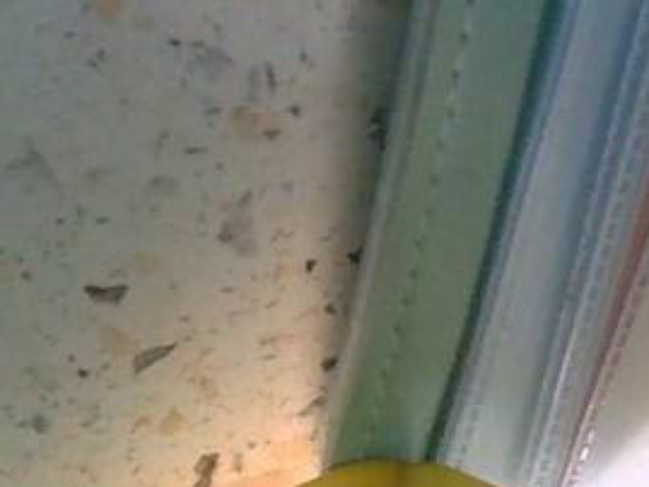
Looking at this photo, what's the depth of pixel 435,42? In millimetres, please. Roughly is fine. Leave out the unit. 74
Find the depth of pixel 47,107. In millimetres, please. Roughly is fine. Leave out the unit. 68
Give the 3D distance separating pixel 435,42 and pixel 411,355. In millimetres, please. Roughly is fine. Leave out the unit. 29
